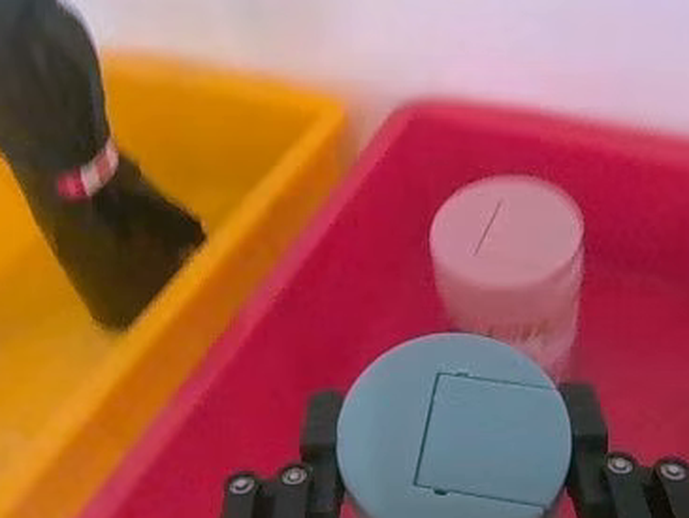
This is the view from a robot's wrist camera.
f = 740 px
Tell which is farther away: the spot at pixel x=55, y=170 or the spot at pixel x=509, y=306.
the spot at pixel x=55, y=170
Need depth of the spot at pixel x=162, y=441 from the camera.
~223 millimetres
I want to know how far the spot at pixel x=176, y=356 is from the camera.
~266 millimetres
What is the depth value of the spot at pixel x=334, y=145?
~321 millimetres
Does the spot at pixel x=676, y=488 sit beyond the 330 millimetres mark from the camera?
nope
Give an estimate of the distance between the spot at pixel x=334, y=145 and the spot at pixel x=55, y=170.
~109 millimetres
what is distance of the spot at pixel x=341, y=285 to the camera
~287 millimetres
